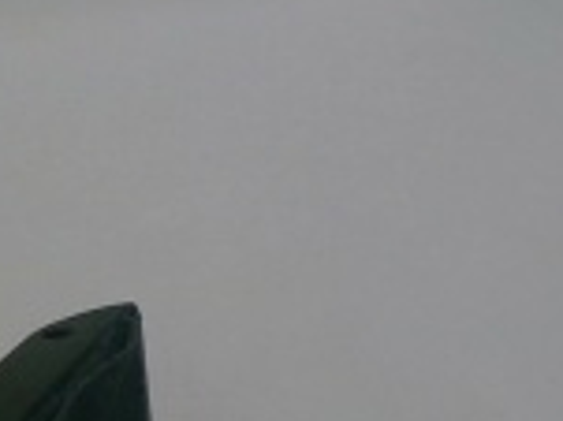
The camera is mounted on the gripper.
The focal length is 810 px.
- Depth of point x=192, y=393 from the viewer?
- 6.9 inches.
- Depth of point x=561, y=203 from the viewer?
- 9.9 inches.
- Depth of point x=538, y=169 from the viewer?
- 10.5 inches.
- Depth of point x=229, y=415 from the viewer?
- 6.8 inches.
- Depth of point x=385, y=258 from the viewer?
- 8.6 inches.
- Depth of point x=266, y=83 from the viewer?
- 11.1 inches.
